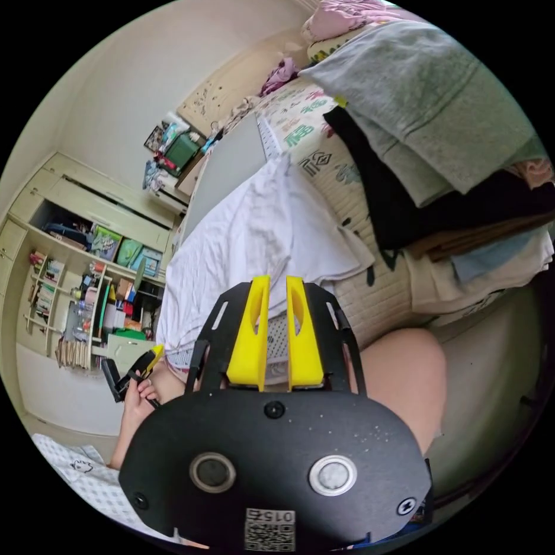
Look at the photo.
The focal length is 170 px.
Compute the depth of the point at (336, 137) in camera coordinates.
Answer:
271 millimetres
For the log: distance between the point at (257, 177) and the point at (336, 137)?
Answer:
200 millimetres
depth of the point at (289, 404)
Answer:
45 millimetres
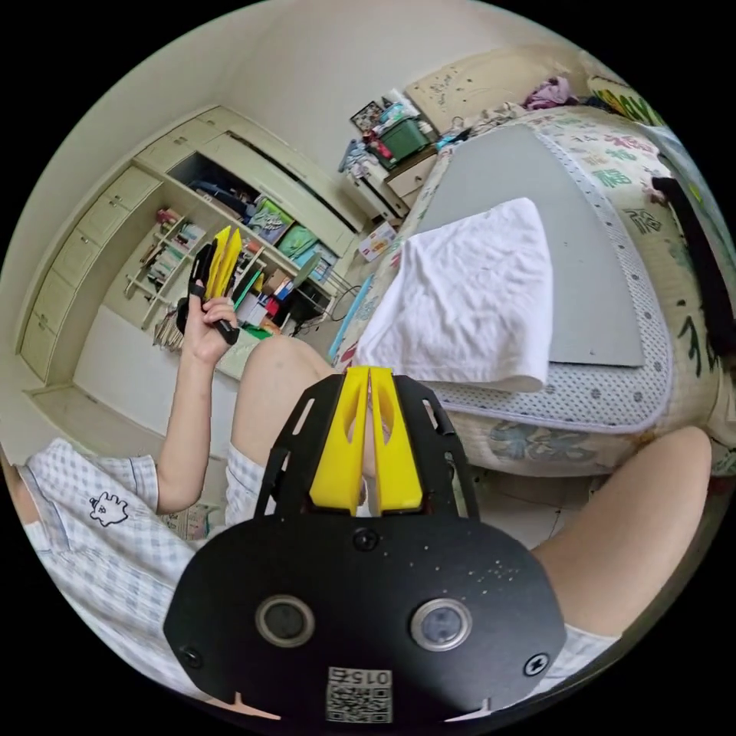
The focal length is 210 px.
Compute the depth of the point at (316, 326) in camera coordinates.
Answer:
2137 millimetres
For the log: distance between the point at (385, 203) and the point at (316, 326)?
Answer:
1411 millimetres
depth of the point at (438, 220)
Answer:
480 millimetres
